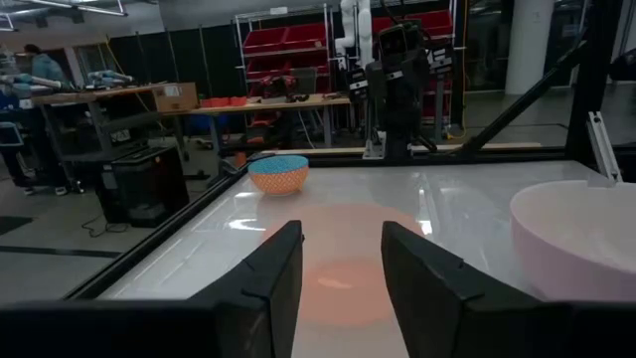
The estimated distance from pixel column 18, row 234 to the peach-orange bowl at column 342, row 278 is 3.21 metres.
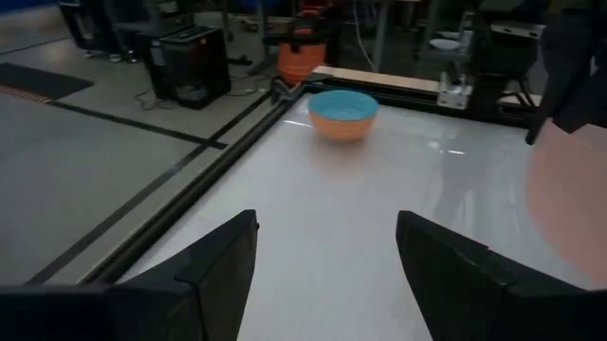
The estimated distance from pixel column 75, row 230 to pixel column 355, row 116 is 1.56 metres.
